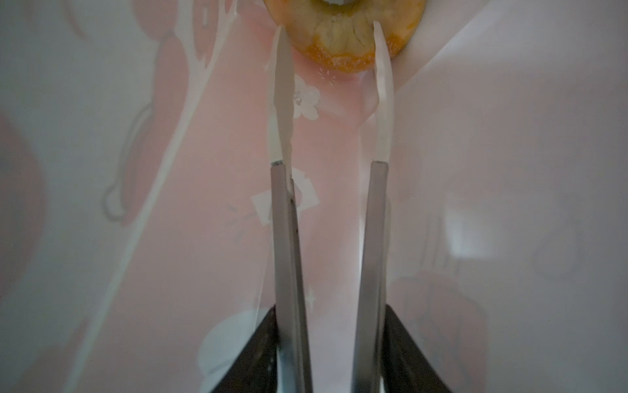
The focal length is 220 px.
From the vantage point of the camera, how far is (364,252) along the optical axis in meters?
0.085

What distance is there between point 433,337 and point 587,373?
62mm

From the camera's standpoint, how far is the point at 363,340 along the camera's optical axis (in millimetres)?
76

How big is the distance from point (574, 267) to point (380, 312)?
0.085m

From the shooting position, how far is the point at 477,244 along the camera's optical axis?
0.389 ft

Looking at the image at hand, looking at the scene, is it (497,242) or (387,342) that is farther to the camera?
(497,242)

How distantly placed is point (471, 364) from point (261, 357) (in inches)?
4.54

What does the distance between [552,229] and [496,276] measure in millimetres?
32

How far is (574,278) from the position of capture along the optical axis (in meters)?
0.091

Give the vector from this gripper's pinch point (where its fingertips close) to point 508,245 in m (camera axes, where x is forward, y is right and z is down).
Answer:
(0.014, 0.090, -0.025)

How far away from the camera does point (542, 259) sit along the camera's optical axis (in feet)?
0.324

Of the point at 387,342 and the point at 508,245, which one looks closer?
the point at 387,342

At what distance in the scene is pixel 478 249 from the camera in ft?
0.388

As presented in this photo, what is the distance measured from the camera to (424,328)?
13.8 cm

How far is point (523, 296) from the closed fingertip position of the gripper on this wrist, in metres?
0.092

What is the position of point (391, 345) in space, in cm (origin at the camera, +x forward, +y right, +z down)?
(7.4, 2.1, 4.9)

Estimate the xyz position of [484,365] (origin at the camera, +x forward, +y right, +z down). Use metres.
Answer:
(0.113, 0.080, 0.084)

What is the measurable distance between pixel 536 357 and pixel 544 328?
14mm

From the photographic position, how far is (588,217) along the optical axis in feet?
0.291

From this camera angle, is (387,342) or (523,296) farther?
(523,296)

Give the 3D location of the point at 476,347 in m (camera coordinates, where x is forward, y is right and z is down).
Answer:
(0.116, 0.078, 0.077)

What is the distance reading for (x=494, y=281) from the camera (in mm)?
112

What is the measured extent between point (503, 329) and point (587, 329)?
0.029 metres
